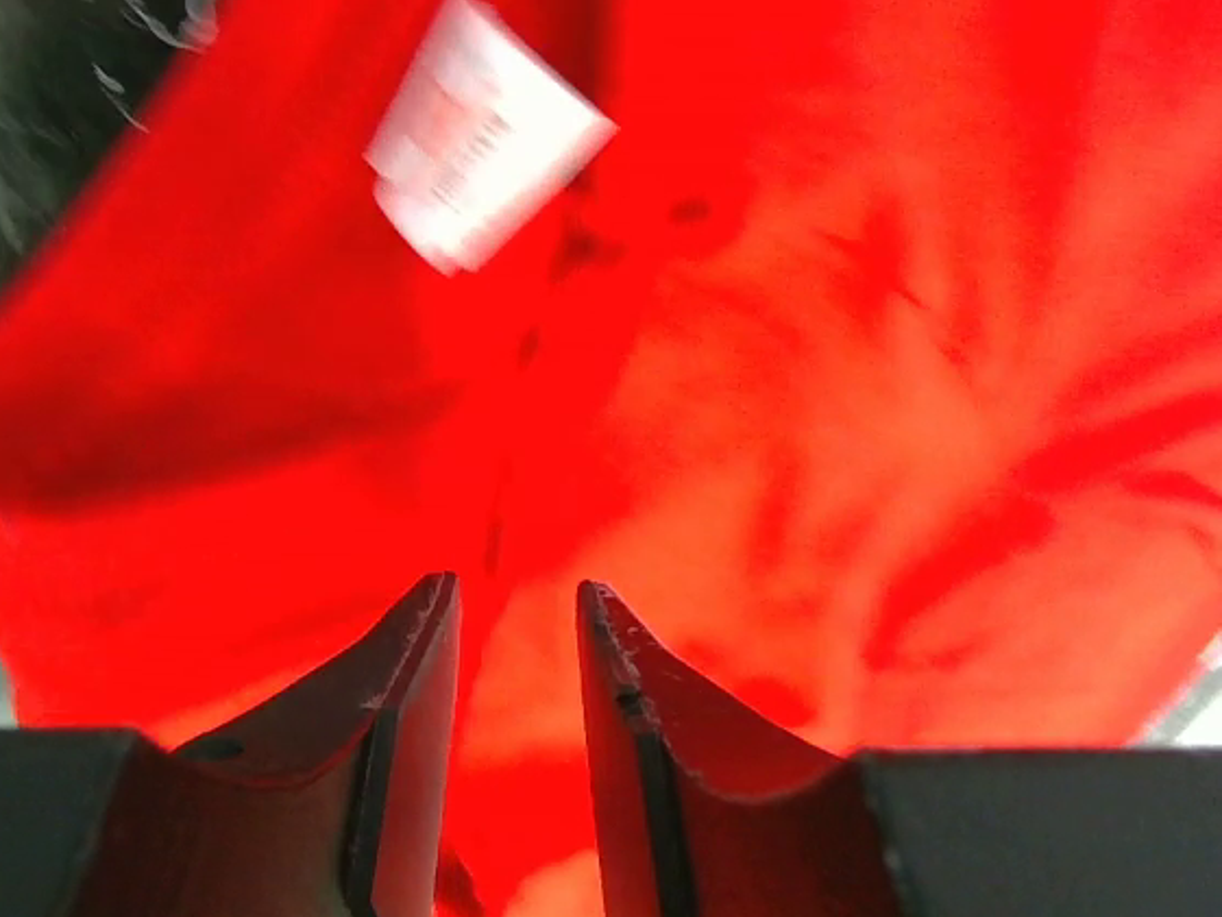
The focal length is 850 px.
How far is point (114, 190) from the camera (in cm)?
10.5
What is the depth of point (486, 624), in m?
0.181
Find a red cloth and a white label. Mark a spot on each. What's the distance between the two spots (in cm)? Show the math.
Red cloth: pixel (846, 375), depth ≈ 19.3 cm
White label: pixel (484, 136), depth ≈ 11.1 cm
Gap across the image ≈ 8.1 cm
Depth gap = 19.3 - 11.1 = 8.2 cm
Distance = sqrt(gap across the image^2 + depth gap^2) = sqrt(8.1^2 + 8.2^2) = 11.5 cm
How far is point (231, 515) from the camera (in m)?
0.138
